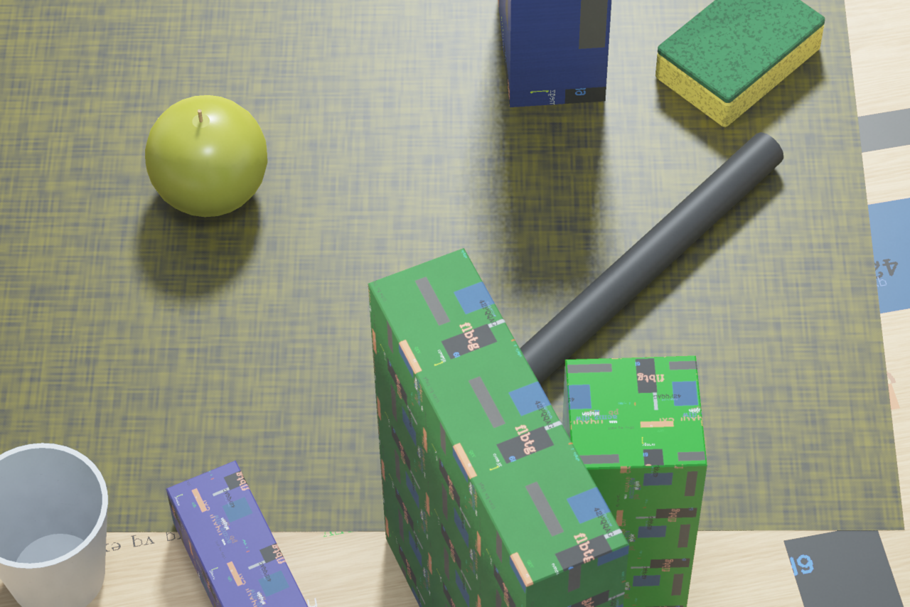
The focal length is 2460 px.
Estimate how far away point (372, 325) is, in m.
1.279
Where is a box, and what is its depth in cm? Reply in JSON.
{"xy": [643, 463], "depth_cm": 125.9}
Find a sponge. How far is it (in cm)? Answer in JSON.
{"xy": [738, 52], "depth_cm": 164.1}
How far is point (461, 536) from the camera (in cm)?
125.6
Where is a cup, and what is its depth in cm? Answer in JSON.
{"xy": [52, 526], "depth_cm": 146.7}
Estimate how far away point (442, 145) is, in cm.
164.0
